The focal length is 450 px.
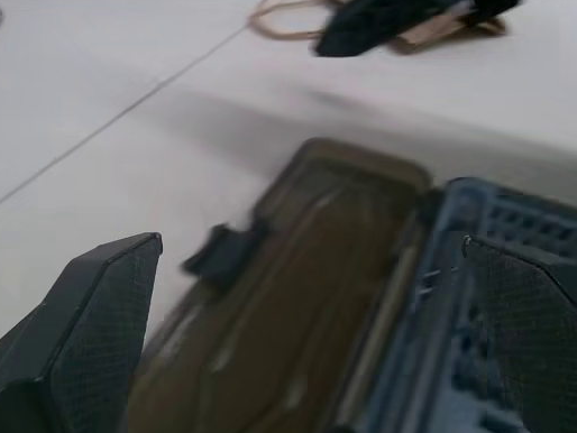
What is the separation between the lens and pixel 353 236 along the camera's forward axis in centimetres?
23.3

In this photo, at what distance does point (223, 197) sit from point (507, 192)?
154 millimetres

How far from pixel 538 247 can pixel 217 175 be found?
0.18 m

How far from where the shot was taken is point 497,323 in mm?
90

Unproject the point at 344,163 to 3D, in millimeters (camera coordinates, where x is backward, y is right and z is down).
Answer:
(-272, 34, -33)

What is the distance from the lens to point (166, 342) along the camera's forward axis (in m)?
0.19

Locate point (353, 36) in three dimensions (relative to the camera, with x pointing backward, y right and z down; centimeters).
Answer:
(-25.6, 3.7, -10.4)

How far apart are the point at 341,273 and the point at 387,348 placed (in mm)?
48

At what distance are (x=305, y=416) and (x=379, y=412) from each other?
0.098 feet

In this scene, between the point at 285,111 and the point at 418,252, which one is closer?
the point at 418,252

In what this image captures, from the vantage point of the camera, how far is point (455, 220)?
224mm

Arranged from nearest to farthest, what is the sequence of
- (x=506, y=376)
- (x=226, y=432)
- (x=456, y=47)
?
1. (x=506, y=376)
2. (x=226, y=432)
3. (x=456, y=47)

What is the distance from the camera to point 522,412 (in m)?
0.08

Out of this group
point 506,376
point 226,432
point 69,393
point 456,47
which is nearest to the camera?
point 69,393

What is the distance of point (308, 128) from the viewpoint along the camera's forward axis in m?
0.30

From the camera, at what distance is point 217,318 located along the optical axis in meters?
0.20

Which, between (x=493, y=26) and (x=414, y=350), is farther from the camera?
(x=493, y=26)

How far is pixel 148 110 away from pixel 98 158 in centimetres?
6.0

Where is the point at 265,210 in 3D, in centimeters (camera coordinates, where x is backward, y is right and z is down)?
(-24.4, -1.3, -0.3)

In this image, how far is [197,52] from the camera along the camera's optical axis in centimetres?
38.7

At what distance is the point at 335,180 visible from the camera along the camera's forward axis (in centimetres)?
26.1

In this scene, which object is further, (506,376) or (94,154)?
(94,154)

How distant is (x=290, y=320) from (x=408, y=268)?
0.06 m
